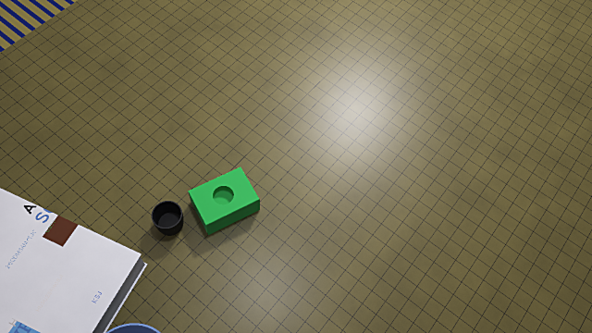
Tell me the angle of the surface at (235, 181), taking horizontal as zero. 0°
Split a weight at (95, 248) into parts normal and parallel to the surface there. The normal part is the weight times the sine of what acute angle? 90°
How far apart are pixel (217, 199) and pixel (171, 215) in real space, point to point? 5.7 cm
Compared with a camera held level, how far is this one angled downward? 61°
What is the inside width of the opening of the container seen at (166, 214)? 3.1 cm
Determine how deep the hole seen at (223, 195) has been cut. 1.1 cm
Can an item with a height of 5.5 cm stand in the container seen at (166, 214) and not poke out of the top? Nope
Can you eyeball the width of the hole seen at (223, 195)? 2.3 cm
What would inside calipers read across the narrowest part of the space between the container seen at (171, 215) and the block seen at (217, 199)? 1.5 cm
